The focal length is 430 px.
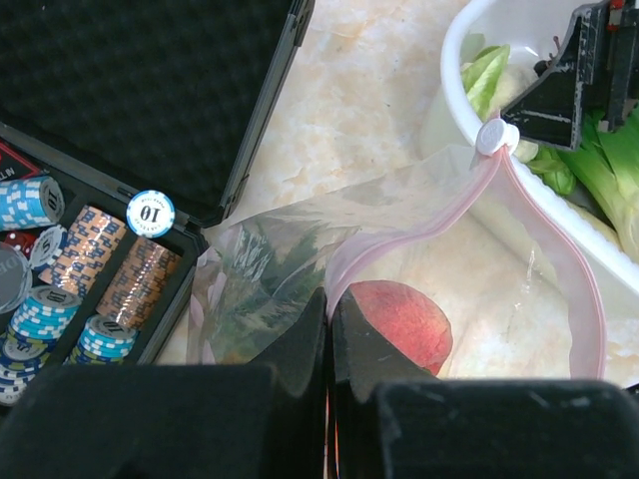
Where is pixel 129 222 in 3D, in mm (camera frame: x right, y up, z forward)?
(-158, 14, 363)

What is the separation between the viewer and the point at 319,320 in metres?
0.11

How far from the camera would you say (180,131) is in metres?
0.36

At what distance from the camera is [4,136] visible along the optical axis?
0.37 meters

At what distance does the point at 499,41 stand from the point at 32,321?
0.48 m

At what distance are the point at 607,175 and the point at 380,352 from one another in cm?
38.0

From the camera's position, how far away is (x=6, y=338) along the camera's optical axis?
0.34m

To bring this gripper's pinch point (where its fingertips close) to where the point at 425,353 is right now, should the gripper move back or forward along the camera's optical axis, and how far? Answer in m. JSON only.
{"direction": "forward", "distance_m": 0.077}

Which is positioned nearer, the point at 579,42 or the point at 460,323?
the point at 579,42

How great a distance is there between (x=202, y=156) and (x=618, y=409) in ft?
1.19

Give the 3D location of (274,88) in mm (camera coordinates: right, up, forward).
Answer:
(-34, 113, 324)

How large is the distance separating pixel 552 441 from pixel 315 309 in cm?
8.9

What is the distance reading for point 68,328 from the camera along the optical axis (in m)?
0.34

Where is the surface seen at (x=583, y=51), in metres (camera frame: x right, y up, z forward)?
(0.188, 0.134, 0.298)

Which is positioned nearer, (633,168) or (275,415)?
(275,415)

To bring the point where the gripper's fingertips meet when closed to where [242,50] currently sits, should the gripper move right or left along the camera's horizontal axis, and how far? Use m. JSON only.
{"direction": "left", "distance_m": 0.063}

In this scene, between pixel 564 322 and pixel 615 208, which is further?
pixel 564 322

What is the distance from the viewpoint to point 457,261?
0.44 metres

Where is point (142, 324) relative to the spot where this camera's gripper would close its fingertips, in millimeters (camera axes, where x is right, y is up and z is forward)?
(-148, -50, 203)

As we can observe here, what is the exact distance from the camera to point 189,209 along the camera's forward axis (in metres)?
0.37

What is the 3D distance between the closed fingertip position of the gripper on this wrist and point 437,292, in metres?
0.31

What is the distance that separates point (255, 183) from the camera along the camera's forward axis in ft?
1.44

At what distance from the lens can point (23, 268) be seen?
340 mm

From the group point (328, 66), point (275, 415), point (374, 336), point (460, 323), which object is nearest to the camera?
point (275, 415)

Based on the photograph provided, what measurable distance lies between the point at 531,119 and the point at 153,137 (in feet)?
1.04

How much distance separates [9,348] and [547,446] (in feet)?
1.31

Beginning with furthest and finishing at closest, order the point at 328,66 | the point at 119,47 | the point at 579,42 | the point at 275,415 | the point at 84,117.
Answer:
the point at 328,66 > the point at 84,117 > the point at 119,47 > the point at 579,42 > the point at 275,415
